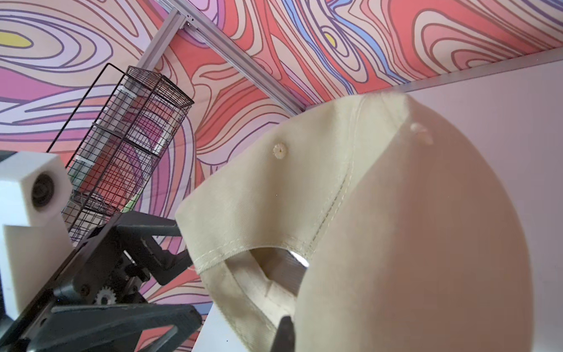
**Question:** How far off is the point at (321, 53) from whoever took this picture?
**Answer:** Approximately 0.591 meters.

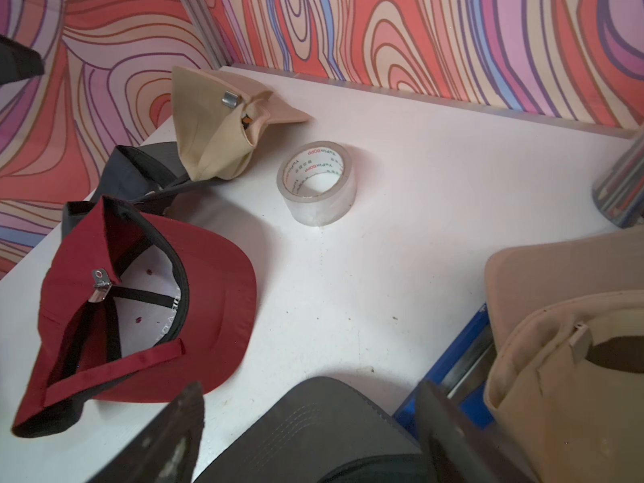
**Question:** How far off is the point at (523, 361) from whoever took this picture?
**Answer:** Approximately 0.176 meters.

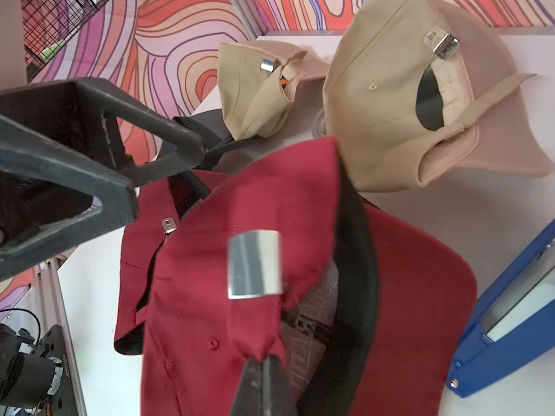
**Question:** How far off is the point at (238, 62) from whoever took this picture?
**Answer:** Approximately 0.530 meters.

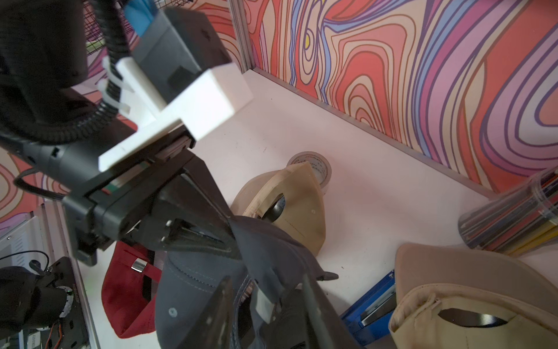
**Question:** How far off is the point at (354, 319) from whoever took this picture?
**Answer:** Approximately 0.305 meters.

